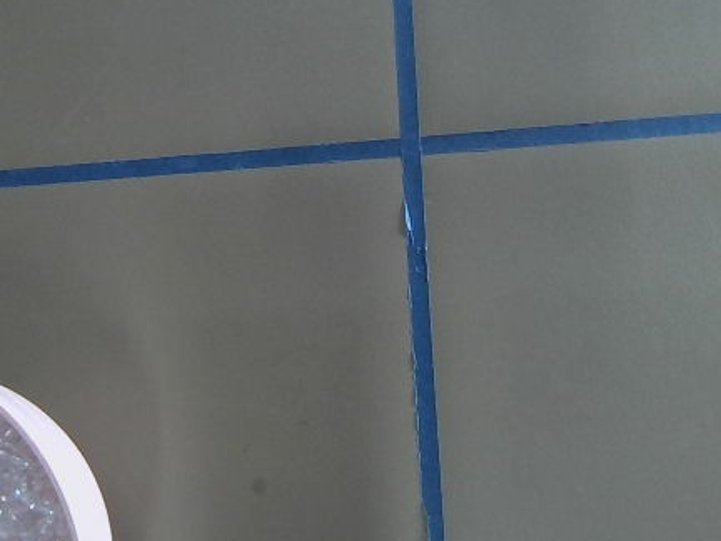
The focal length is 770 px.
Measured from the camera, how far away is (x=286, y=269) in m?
0.406

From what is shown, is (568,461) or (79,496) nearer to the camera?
(79,496)

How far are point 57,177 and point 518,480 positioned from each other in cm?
29.2

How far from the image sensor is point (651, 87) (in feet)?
1.289

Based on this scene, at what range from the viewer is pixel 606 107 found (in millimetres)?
394

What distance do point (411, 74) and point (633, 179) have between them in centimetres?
12.6

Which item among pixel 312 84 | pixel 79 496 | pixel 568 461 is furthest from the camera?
pixel 312 84

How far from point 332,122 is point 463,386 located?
15.3 centimetres

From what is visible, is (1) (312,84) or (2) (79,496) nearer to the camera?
(2) (79,496)

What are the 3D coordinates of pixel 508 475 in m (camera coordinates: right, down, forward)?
(0.073, 0.100, 0.387)

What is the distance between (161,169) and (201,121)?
34 mm

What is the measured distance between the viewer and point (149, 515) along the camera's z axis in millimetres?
403

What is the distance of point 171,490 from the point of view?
1.321ft

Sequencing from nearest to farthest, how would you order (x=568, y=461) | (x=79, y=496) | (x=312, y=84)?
1. (x=79, y=496)
2. (x=568, y=461)
3. (x=312, y=84)

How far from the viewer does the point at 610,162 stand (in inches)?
15.46

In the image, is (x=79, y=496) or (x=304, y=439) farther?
(x=304, y=439)

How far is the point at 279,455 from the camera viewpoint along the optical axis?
39.9cm

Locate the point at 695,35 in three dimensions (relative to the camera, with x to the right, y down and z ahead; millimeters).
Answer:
(172, -120, 392)

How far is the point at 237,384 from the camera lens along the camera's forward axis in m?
0.404

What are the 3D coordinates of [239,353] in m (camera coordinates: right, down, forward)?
(-0.063, 0.043, 0.405)

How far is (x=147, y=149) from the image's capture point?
419 millimetres

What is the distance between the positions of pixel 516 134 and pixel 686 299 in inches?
4.62

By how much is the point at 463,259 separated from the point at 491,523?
13.0cm
